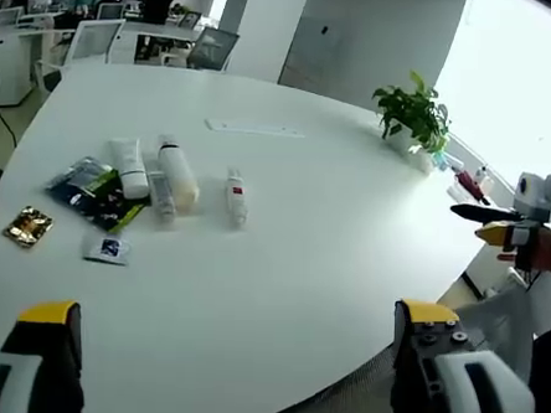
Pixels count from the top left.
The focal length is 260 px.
How much distance separates the camera from the gold packet at column 27, row 228 (inches)?
9.0 inches
What distance separates the small packet at column 108, row 251 from the camera (inches)?
10.7 inches
Guess how far the skincare products at column 168, row 187 is from the lens. Give it in inches.
14.0 inches
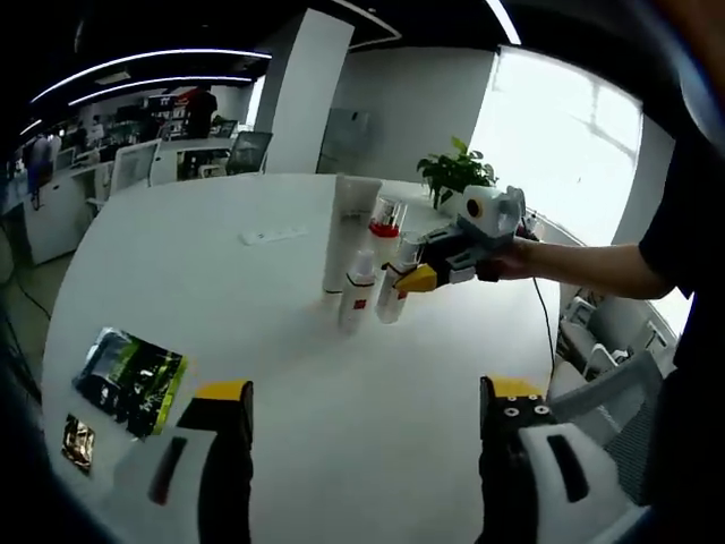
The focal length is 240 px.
How much distance separates the camera from the tube at column 349, row 232 (inches)?
11.0 inches
What distance separates pixel column 344, row 364 from the camera (inches)?
10.6 inches
Guess how far pixel column 198, row 295 is from the lens. Give it in inches.
11.3 inches
